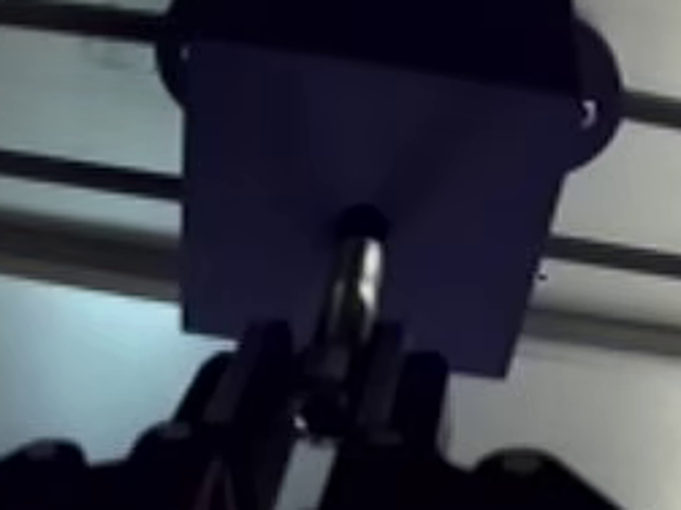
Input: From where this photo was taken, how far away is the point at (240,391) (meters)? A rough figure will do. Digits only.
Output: 0.15
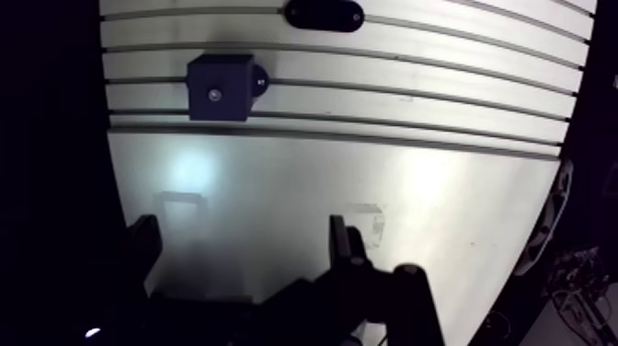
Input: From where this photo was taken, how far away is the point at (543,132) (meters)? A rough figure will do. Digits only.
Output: 0.52
